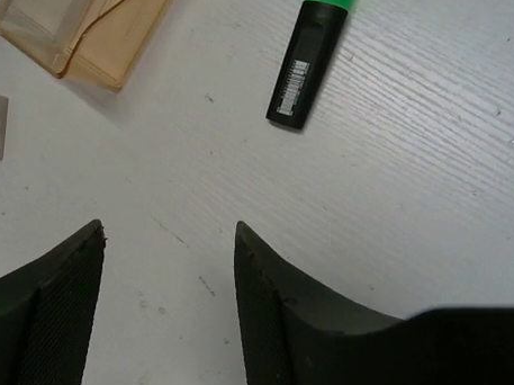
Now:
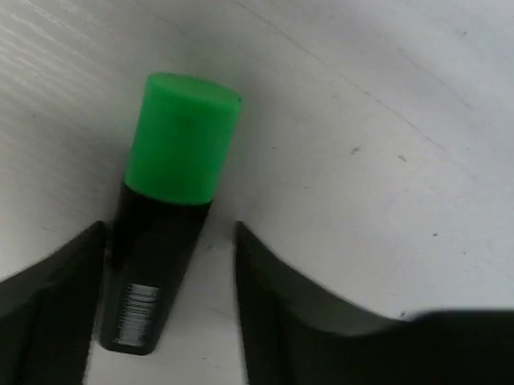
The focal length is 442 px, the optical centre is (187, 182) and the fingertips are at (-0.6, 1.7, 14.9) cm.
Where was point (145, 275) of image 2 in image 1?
[304, 53]
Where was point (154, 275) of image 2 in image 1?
[309, 52]
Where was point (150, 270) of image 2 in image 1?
[307, 49]
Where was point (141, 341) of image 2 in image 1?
[292, 110]
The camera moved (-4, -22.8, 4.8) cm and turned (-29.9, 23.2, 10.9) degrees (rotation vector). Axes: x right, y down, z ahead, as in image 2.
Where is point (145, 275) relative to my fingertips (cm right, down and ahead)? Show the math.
Match in image 1: (304, 53)
Lens distortion: small
Without the rotation = (304, 53) rotated by (29.9, -23.2, -10.9) degrees = (63, -285)
Shift in y = -285 − 275 = -560 px
Pixels from centre = -285 − 182 = -467 px
Depth = (focal length × move down − pixels from centre × move ahead) ÷ shift = (442 × (-22.8) − (-467) × 4.8) ÷ (-560) = (-10077.6 − (-2241.6)) ÷ (-560) = -7836 ÷ (-560) = 14.0 cm
Right of the camera = (x − centre x) × depth ÷ focal length = (145 − 187) × 14.0 ÷ 442 = -1.3 cm
Down from the camera = (y − centre y) × depth ÷ focal length = (275 − 182) × 14.0 ÷ 442 = 2.9 cm
From the fingertips = (right, down, depth) − fingertips = (-1.3, 2.9, 14.0) − (-0.6, 1.7, 14.9) = (-0.7, 1.2, -0.9) cm
Would closing now pinch that exact spot? yes
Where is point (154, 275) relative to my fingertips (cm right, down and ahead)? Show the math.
Match in image 1: (309, 52)
Lens distortion: small
Without the rotation = (309, 52) rotated by (29.9, -23.2, -10.9) degrees = (69, -287)
Shift in y = -287 − 275 = -562 px
Pixels from centre = -287 − 182 = -469 px
Depth = (focal length × move down − pixels from centre × move ahead) ÷ shift = (442 × (-22.8) − (-469) × 4.8) ÷ (-562) = (-10077.6 − (-2251.2)) ÷ (-562) = -7826.4 ÷ (-562) = 13.9 cm
Right of the camera = (x − centre x) × depth ÷ focal length = (154 − 187) × 13.9 ÷ 442 = -1.0 cm
Down from the camera = (y − centre y) × depth ÷ focal length = (275 − 182) × 13.9 ÷ 442 = 2.9 cm
From the fingertips = (right, down, depth) − fingertips = (-1.0, 2.9, 13.9) − (-0.6, 1.7, 14.9) = (-0.4, 1.2, -1.0) cm
Would closing now pinch that exact spot? yes
